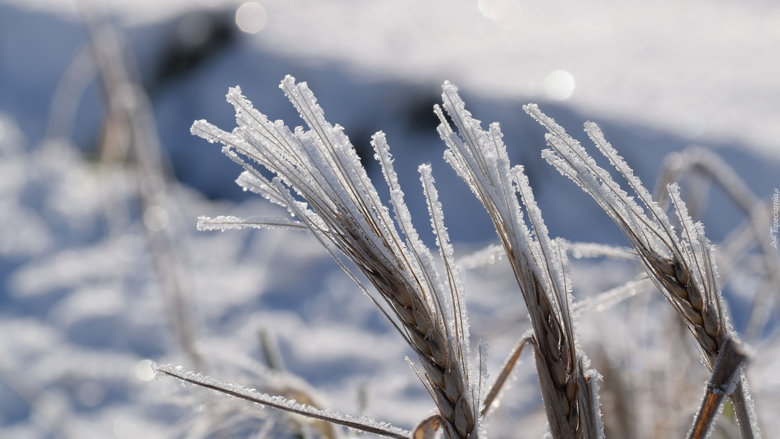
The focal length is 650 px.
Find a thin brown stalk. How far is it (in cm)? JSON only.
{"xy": [506, 372], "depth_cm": 18.8}
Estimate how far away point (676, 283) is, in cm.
16.0
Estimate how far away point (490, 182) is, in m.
0.149
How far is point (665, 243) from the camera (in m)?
0.159
